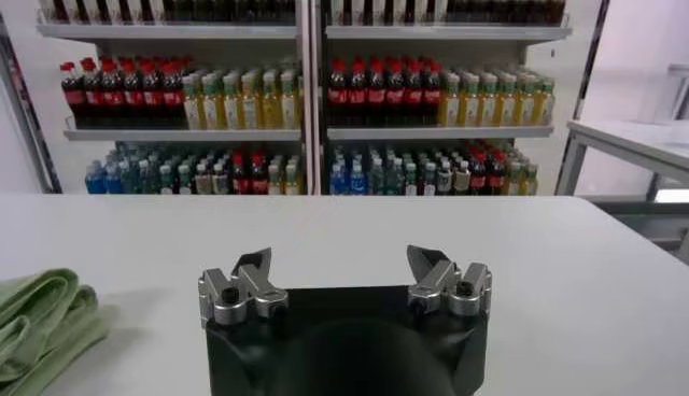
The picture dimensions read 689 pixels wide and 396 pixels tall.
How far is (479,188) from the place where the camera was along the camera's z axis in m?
1.469

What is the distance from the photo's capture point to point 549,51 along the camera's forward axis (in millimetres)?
1420

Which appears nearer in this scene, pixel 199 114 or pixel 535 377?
pixel 535 377

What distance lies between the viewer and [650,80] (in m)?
1.976

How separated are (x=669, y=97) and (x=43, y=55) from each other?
2246 millimetres

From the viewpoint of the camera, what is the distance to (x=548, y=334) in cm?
31.3

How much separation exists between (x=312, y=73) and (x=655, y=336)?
3.665ft

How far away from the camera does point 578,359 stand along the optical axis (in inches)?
11.30

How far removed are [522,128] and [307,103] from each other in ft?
2.713

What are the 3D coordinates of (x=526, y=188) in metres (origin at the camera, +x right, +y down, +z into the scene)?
(0.735, -0.055, 1.464)

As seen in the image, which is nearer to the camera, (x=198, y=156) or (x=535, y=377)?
(x=535, y=377)

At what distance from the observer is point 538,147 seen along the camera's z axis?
1.617 m

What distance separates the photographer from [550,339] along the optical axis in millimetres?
307

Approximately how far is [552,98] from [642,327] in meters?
1.260

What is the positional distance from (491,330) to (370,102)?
115.0 centimetres

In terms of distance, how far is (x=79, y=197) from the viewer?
0.574 meters

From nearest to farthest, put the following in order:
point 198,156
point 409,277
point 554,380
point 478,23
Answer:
point 554,380, point 409,277, point 478,23, point 198,156

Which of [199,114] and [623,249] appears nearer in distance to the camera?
[623,249]

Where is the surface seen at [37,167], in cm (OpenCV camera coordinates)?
(-183.9, -20.6, 208.9)

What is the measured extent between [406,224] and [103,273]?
1.215 feet

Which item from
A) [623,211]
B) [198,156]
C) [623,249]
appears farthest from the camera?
[623,211]

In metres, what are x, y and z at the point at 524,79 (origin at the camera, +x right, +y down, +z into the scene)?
(0.666, -0.465, 1.339)

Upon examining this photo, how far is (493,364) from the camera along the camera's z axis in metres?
0.284
